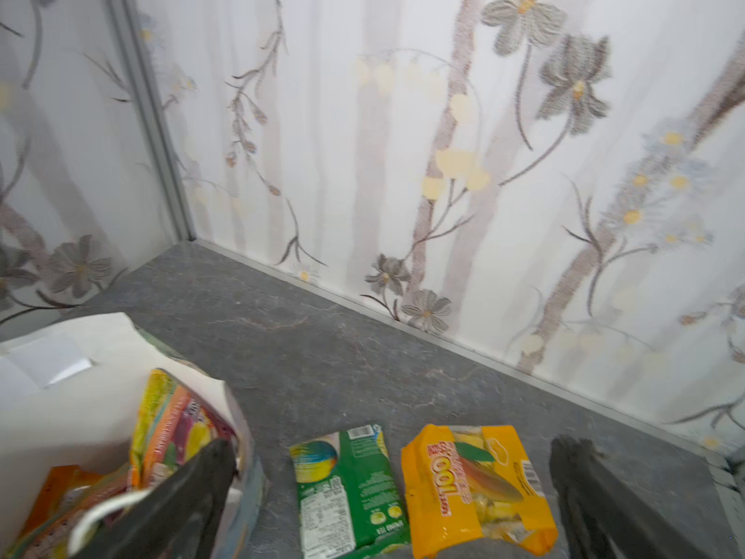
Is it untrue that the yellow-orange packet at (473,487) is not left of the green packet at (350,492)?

no

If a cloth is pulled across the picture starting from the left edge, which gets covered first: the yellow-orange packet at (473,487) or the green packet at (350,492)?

the green packet

